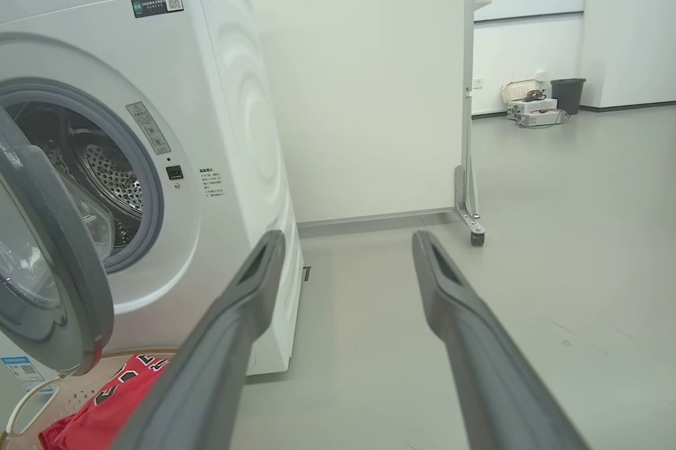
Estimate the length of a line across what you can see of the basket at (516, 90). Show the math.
Actual span ≈ 31.4 cm
Edge pixels: (502, 95), (536, 84)
Span in pixels = sqrt((536 - 502)^2 + (95 - 84)^2) = 36 px
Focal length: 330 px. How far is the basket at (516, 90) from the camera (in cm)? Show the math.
Distance = focal length * actual span / span in pixels = 330 * 31.4 / 36 = 287.8 cm
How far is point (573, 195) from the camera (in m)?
1.20
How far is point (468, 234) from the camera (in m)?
1.06
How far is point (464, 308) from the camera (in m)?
0.08
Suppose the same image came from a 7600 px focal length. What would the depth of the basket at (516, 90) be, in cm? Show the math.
Distance = focal length * actual span / span in pixels = 7600 * 31.4 / 36 = 6628.9 cm
